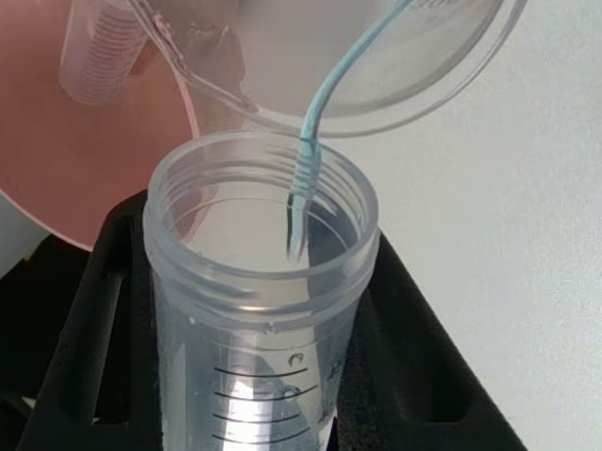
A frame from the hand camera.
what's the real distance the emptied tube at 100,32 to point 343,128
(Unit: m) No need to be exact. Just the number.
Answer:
0.10
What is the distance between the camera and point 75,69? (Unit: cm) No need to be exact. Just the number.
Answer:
26
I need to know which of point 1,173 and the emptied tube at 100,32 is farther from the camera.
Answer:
point 1,173
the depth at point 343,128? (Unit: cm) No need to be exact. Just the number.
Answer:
28
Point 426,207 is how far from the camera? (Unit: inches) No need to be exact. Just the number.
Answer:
11
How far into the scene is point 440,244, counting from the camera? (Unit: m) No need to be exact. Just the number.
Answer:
0.29
